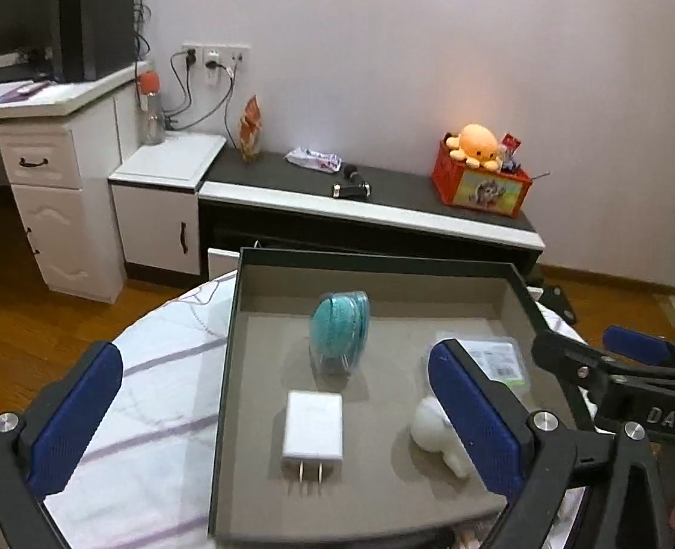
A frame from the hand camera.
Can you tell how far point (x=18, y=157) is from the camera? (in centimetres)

71.6 centimetres from the camera.

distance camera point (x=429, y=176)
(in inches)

About 55.4 inches from the camera.

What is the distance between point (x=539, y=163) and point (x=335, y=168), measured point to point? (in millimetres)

904 millimetres or so.

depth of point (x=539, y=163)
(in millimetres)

I'd estimate 1379 millimetres.

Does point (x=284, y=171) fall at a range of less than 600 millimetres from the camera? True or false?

False.

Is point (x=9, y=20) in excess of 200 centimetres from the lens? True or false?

False.

